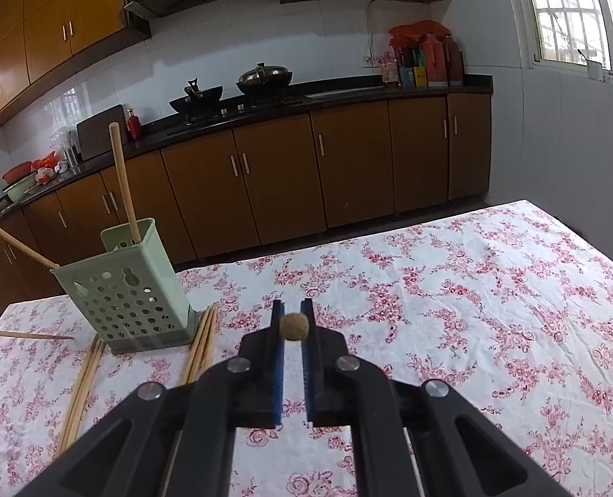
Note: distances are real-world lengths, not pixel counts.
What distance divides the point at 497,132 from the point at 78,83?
9.174 ft

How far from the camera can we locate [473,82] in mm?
1374

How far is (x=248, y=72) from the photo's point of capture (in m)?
1.30

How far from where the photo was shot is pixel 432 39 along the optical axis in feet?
4.12

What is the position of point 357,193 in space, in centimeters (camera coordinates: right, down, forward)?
(27.0, -28.7, 149.2)

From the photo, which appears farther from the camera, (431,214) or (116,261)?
(431,214)

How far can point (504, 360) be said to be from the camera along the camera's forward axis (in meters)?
0.22

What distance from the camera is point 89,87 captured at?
1325 mm

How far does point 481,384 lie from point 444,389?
0.20 metres

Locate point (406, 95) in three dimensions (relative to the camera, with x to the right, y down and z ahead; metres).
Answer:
(0.517, -0.770, 1.250)

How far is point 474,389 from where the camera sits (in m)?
0.20

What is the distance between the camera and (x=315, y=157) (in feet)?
4.44

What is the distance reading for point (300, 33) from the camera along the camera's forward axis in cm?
145.6

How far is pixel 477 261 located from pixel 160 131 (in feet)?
5.90

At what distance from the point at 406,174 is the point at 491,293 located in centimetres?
130.5

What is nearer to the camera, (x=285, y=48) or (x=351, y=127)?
(x=351, y=127)

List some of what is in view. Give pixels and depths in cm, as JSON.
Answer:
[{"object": "table", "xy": [481, 289], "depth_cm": 30.2}, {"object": "green perforated utensil holder", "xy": [126, 287], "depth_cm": 24.5}]

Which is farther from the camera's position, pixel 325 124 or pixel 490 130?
pixel 490 130
